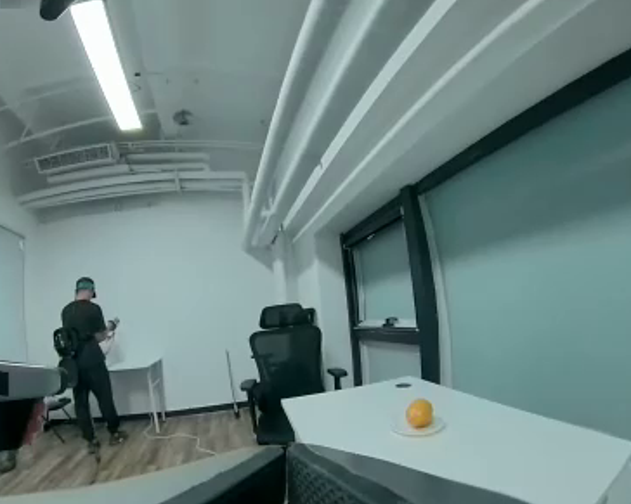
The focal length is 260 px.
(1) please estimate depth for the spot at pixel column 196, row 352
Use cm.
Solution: Approximately 276 centimeters.
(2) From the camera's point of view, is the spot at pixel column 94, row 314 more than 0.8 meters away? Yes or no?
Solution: Yes.
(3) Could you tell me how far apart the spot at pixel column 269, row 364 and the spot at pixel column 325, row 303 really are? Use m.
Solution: Approximately 0.80 meters.
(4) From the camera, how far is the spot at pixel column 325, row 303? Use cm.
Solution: Approximately 228 centimeters.
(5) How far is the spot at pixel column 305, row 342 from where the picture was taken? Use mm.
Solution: Approximately 1799 millimeters.
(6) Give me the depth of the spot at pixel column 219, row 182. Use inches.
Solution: Approximately 120 inches.
